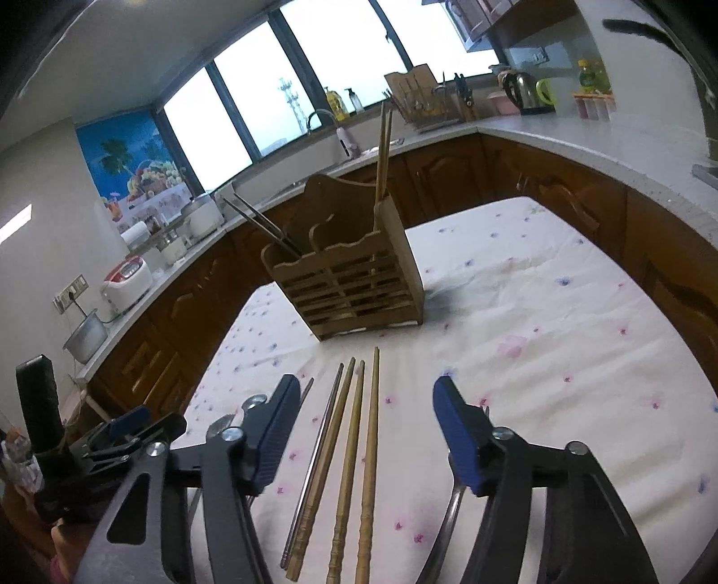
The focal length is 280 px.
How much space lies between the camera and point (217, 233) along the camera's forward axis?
132.0 centimetres

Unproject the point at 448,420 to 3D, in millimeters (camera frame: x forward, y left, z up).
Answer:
(87, -30, -39)

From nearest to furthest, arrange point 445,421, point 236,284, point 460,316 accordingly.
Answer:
point 445,421 → point 460,316 → point 236,284

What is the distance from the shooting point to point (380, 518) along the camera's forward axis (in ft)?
0.47

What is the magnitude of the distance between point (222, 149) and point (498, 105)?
1.83m

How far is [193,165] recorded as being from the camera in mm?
1683

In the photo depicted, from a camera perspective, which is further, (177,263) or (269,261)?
(177,263)

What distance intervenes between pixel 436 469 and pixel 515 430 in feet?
0.20

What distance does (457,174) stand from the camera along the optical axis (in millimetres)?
976

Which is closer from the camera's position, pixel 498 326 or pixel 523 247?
pixel 498 326

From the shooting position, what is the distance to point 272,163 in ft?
5.10

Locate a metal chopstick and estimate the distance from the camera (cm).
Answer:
[321,440], 21.4 cm

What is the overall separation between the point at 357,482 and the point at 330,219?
0.797ft

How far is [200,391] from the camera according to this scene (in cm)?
35.6

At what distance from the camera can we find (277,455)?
7.6cm

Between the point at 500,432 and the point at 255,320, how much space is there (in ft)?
1.49

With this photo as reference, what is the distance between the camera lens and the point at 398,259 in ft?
0.80

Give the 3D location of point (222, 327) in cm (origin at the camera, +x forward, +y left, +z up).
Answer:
(120.1, 67.4, -9.6)
